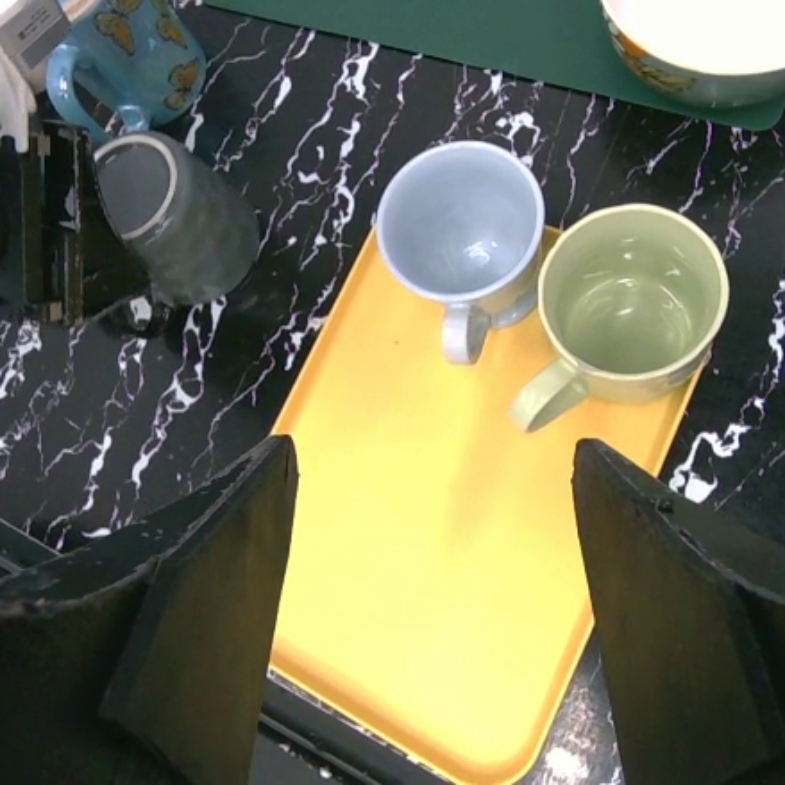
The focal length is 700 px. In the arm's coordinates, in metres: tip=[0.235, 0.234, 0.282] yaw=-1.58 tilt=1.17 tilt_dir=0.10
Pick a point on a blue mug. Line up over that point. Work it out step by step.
Blue mug: at (113, 34)
Going straight down, the gripper lands at: (557, 526)
Error right in the image ≈ -0.259 m
Error up in the image ≈ 0.310 m
Image right, in the arm's axes = (cos(yaw), sin(yaw)) = (cos(-1.58), sin(-1.58)) = (-0.009, -1.000)
Image up, in the arm's axes = (-sin(yaw), cos(yaw)) = (1.000, -0.009)
Move = error right * image right + error up * image up = -0.259 * (-0.009, -1.000) + 0.310 * (1.000, -0.009) = (0.312, 0.256) m
Goal = tip + move = (0.235, 0.234) + (0.312, 0.256) = (0.547, 0.490) m
Distance to move = sqrt(0.312^2 + 0.256^2) = 0.404 m
Lined up already (within 0.02 m)? 0.404 >= 0.02, so no
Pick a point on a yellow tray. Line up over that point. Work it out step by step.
Yellow tray: at (435, 607)
Going straight down, the gripper lands at: (557, 526)
Error right in the image ≈ -0.072 m
Error up in the image ≈ -0.044 m
Image right, in the arm's axes = (cos(yaw), sin(yaw)) = (cos(-1.58), sin(-1.58)) = (-0.009, -1.000)
Image up, in the arm's axes = (-sin(yaw), cos(yaw)) = (1.000, -0.009)
Move = error right * image right + error up * image up = -0.072 * (-0.009, -1.000) + (-0.044) * (1.000, -0.009) = (-0.043, 0.072) m
Goal = tip + move = (0.235, 0.234) + (-0.043, 0.072) = (0.192, 0.306) m
Distance to move = sqrt((-0.043)^2 + 0.072^2) = 0.084 m
Lined up already (within 0.02 m)? 0.084 >= 0.02, so no
